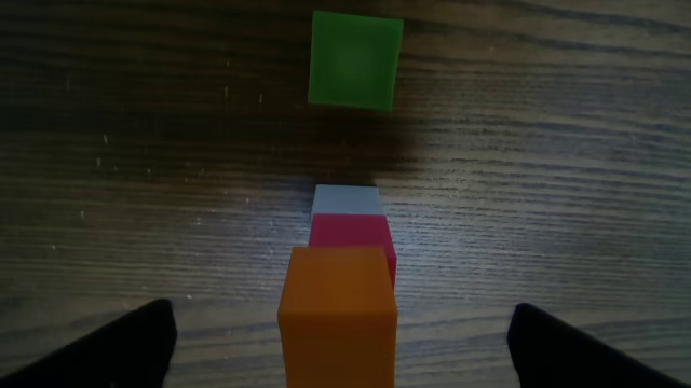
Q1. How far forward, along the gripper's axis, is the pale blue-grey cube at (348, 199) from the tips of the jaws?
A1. Along the tool axis, the pale blue-grey cube at (348, 199) sits beyond the tool tip by 49mm.

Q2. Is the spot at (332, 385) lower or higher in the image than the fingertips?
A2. In the image, the spot at (332, 385) appears lower than the fingertips.

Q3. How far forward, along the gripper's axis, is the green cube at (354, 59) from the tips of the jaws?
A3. Along the tool axis, the green cube at (354, 59) sits beyond the tool tip by 39mm.

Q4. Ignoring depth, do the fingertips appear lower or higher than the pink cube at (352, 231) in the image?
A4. The fingertips are lower in the image.

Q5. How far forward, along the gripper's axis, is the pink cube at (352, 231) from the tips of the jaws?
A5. Along the tool axis, the pink cube at (352, 231) sits beyond the tool tip by 26mm.

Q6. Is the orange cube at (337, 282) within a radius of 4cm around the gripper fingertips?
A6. Yes.

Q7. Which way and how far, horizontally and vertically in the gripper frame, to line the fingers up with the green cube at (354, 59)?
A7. Aligning the claw with the green cube at (354, 59) in the gripper's frame takes 2mm to the right and 65mm up.

